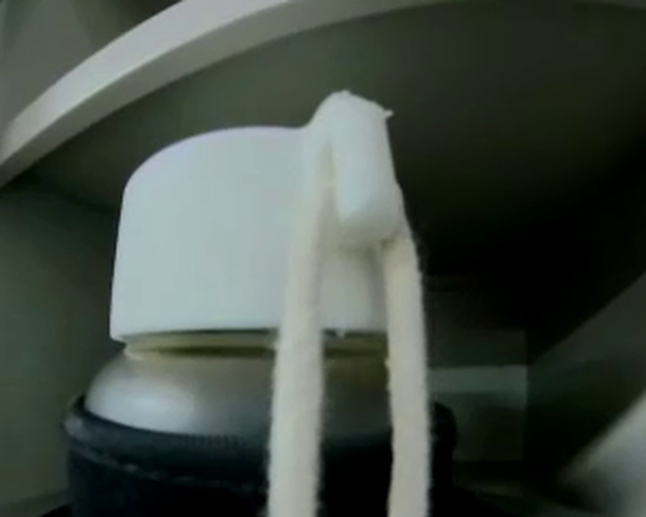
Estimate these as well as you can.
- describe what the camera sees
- A close-up of a bottle with a white cap, a pale cord looped through the cap, a silvery neck and a dark sleeve, in a dim grey-green space.
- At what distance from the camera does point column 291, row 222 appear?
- 3.1 inches
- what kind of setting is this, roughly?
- It looks like a dim, close-up indoor space with grey-green surfaces and a pale curved edge overhead.
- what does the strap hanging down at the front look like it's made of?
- It looks like soft woven fabric or cord.
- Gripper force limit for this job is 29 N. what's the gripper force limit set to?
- The gripper force limit is 29 N.
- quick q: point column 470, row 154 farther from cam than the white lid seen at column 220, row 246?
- yes
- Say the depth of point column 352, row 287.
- 3.0 inches
